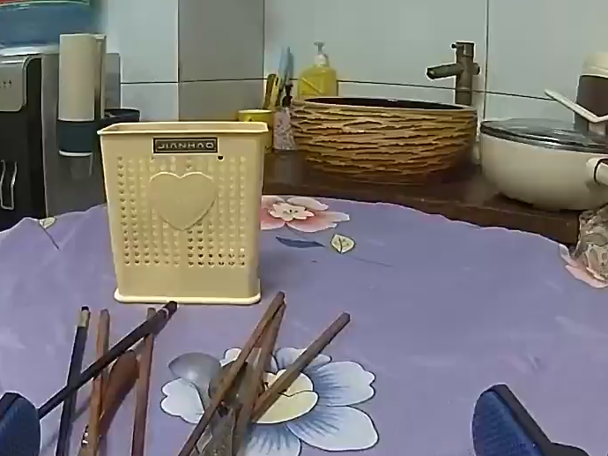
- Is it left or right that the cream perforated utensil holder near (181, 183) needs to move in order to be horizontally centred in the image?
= right
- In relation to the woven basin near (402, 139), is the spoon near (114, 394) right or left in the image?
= left
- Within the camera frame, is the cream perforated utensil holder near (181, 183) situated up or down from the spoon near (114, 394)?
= up
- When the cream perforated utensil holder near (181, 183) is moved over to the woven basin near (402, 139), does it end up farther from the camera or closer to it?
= farther
